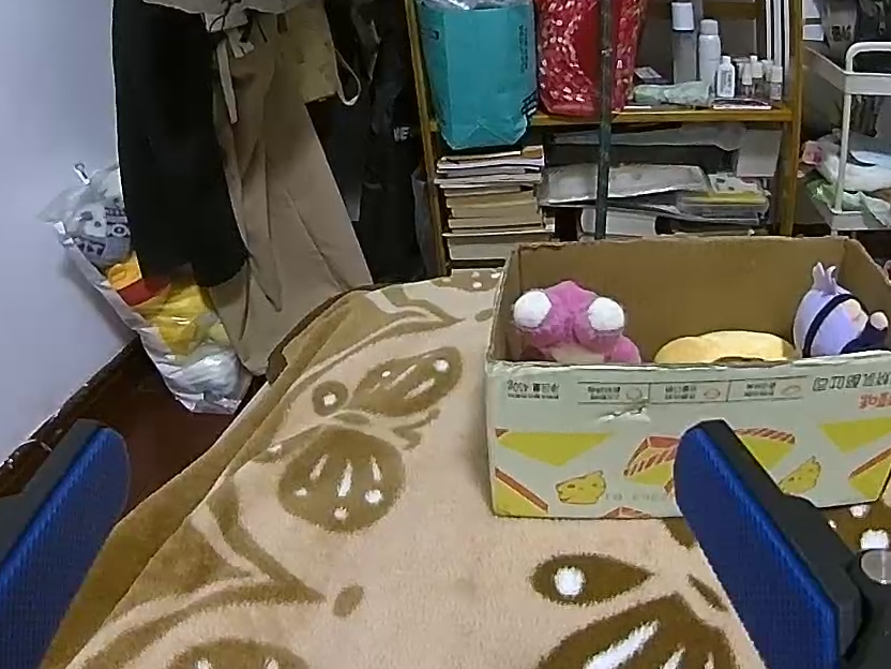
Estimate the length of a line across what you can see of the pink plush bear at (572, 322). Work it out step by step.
True span ≈ 6.0 cm
Endpoints: (514, 322), (624, 322)
Apparent span = 624 - 514 = 110 px
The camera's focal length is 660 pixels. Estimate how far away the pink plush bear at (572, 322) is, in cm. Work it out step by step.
Distance = focal length * true span / apparent span = 660 * 6.0 / 110 = 36.0 cm
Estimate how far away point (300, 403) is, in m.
0.518
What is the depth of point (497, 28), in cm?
102.0
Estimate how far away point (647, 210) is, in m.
1.172
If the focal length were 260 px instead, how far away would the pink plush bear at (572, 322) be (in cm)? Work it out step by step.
Distance = focal length * true span / apparent span = 260 * 6.0 / 110 = 14.2 cm
